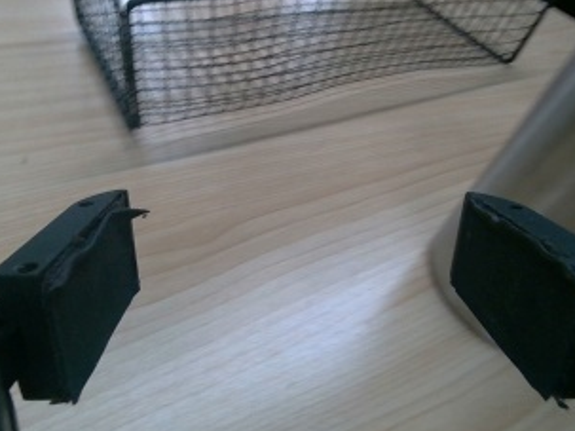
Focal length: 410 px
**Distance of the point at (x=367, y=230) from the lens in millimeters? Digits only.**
231

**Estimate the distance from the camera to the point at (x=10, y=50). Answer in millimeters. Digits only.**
282

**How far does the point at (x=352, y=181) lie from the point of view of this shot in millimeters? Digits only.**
255

